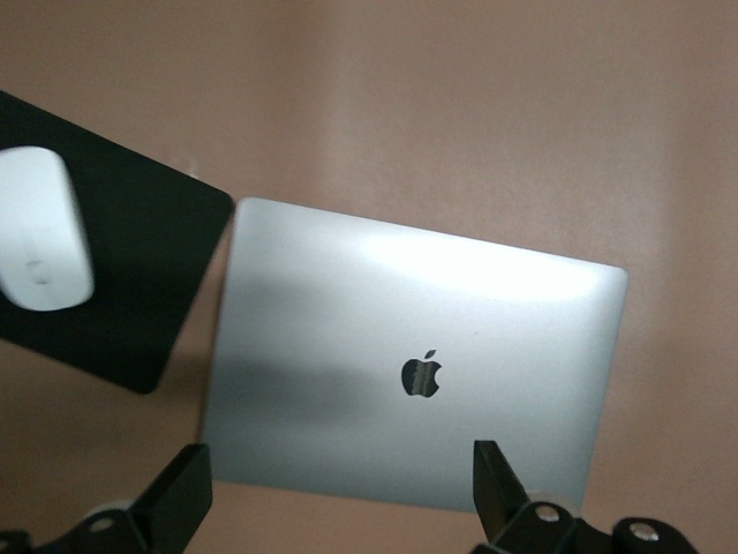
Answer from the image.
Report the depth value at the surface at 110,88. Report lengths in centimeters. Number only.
31.2
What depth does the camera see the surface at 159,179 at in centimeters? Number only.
31.9
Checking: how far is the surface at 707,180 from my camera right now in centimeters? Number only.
35.7
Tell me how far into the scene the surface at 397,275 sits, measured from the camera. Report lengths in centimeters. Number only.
33.6
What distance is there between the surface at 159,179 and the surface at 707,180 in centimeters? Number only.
42.5
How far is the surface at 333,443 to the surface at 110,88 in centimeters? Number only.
30.4
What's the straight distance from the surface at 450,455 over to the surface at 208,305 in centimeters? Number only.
21.8
